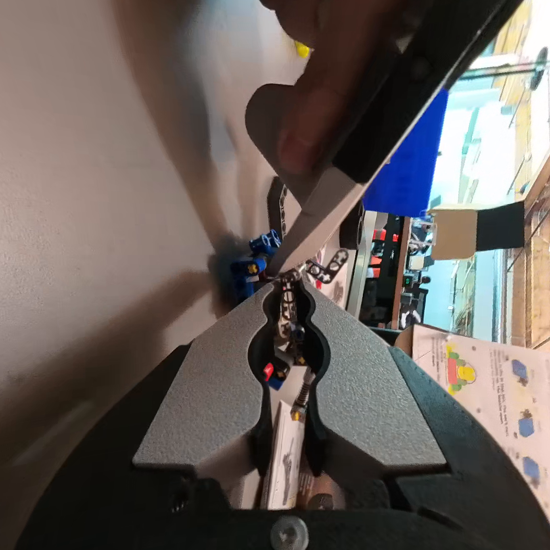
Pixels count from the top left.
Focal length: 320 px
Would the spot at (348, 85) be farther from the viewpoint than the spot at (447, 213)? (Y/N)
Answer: N
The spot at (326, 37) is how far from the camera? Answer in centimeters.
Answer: 11.3 cm
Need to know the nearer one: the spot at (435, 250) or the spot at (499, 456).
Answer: the spot at (499, 456)
